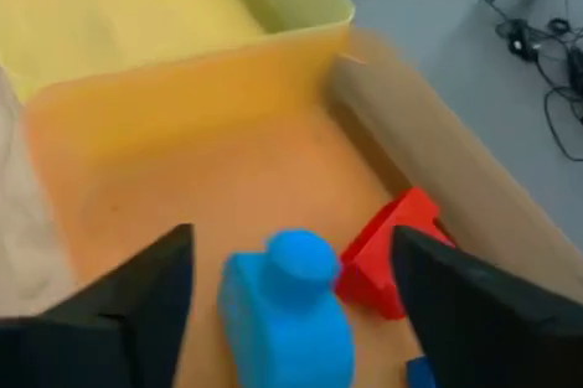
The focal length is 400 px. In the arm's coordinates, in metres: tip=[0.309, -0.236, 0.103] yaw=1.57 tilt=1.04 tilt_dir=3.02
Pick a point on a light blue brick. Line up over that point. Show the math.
Light blue brick: pixel (287, 301)
Where the gripper would land: (255, 311)
Offset right in the image ≈ 0.011 m
Offset up in the image ≈ 0.002 m
Image right, in the arm's axes = (cos(yaw), sin(yaw)) = (cos(1.57), sin(1.57)) = (0.001, 1.000)
Image up, in the arm's axes = (-sin(yaw), cos(yaw)) = (-1.000, 0.001)
Move = offset right · image right + offset up · image up = 0.011 · (0.001, 1.000) + 0.002 · (-1.000, 0.001) = (-0.002, 0.011) m
New position = tip + move = (0.309, -0.236) + (-0.002, 0.011) = (0.307, -0.225) m
Length of the move = √((-0.002)² + 0.011²) = 0.011 m
Lined up to begin with (within 0.02 m)? 0.011 < 0.02, so yes
